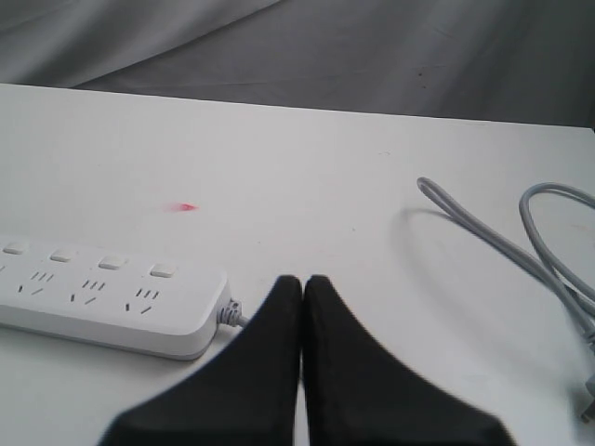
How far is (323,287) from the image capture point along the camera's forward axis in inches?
4.31

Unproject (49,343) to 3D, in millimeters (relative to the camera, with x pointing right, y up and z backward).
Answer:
(-174, -99, -326)

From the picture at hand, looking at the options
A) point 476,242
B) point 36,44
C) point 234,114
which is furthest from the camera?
point 36,44

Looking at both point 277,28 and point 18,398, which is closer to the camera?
point 18,398

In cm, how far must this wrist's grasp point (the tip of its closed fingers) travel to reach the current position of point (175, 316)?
21.2

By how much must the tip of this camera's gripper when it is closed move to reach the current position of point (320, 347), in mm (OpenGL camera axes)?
(3, 8, 38)

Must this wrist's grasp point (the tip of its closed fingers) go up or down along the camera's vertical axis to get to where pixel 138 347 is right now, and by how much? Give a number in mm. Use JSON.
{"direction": "down", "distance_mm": 61}

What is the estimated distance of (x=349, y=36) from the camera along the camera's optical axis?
3.789ft

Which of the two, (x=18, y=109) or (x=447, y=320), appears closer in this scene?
(x=447, y=320)

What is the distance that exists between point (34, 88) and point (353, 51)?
73.6 centimetres

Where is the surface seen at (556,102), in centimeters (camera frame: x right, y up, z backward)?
(65.3, 25.4, -116.3)

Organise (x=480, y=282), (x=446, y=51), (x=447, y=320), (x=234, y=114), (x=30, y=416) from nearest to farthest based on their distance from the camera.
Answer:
(x=30, y=416) < (x=447, y=320) < (x=480, y=282) < (x=234, y=114) < (x=446, y=51)

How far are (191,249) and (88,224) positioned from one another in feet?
0.37

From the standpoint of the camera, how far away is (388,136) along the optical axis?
626mm

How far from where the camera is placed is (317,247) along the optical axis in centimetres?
42.2

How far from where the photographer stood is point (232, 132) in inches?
24.70

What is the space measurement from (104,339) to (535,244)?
1.224 feet

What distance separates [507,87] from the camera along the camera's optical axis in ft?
3.83

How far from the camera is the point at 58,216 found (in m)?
0.46

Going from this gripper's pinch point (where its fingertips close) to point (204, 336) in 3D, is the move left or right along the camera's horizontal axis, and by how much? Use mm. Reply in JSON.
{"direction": "left", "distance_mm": 64}

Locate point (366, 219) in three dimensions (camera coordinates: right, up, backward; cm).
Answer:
(7.0, -1.6, -45.9)

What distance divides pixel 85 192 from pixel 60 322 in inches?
8.54

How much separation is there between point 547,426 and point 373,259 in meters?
0.17

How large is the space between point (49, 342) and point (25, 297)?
0.04 meters

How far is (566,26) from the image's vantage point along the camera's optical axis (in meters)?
1.07

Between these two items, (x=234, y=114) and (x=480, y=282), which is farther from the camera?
(x=234, y=114)

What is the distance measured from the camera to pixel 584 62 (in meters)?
1.10
